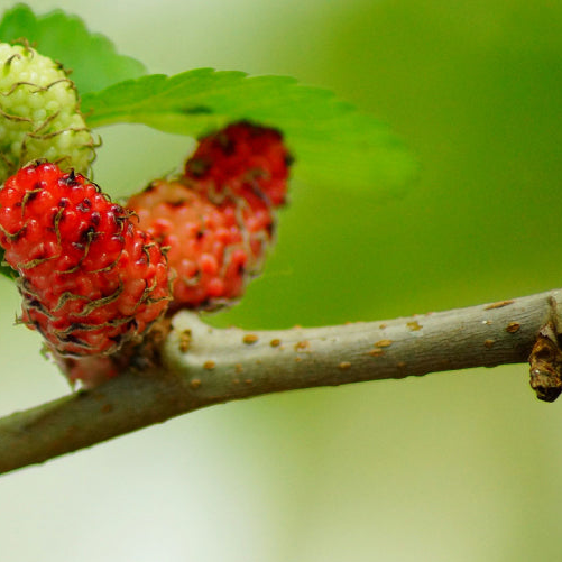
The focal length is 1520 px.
[request] Not the length, the width: how wide is the ripe red berry at [77, 261]?
(a) 1.0 inches
(b) 0.5 inches
(c) 1.9 inches
[reply] (b)
[request] How much does the ripe red berry at [77, 261] measure along its longest side?
(a) 1.6 inches
(b) 0.4 inches
(c) 0.8 inches
[reply] (c)
[request] Okay, the ripe red berry at [77, 261] versus the green leaf at [272, 106]: which one's closer to the camera?
(a) the ripe red berry
(b) the green leaf
[reply] (a)
